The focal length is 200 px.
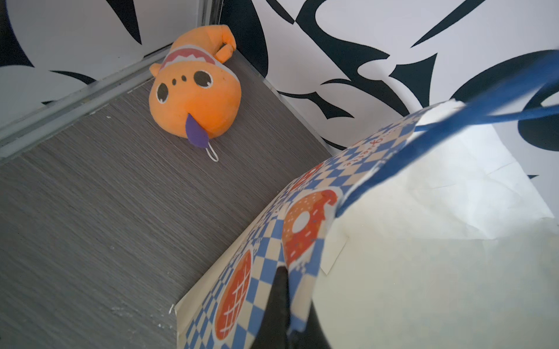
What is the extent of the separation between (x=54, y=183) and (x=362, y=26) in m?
0.462

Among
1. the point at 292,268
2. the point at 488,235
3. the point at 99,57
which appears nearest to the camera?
the point at 292,268

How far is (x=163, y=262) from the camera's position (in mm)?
270

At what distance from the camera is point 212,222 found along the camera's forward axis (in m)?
0.308

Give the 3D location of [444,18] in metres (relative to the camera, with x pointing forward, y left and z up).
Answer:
(0.243, -0.216, 0.191)

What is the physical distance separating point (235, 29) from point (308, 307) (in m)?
0.492

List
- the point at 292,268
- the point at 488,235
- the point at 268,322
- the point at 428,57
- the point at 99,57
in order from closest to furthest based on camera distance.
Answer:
1. the point at 268,322
2. the point at 292,268
3. the point at 488,235
4. the point at 428,57
5. the point at 99,57

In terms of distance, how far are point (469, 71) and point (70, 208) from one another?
550 millimetres

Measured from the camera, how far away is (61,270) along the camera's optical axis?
0.754 feet

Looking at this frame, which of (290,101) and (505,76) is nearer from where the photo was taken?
(505,76)

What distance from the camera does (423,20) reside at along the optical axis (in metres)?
0.254

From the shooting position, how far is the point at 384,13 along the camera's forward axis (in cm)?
27.1

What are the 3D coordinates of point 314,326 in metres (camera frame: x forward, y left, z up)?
(0.061, -0.011, -0.044)

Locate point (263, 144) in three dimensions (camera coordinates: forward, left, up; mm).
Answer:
(383, 29, 56)

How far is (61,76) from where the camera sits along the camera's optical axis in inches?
11.42

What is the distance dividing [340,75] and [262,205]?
10.64 inches

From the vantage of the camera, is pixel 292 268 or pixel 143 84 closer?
pixel 292 268

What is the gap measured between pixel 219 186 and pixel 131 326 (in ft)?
0.614

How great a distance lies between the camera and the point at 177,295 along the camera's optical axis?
267 mm

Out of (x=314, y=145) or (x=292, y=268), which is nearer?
(x=292, y=268)

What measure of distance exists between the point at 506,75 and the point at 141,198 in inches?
20.39

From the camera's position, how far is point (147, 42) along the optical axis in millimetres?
357

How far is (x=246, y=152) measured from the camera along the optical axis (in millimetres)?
362
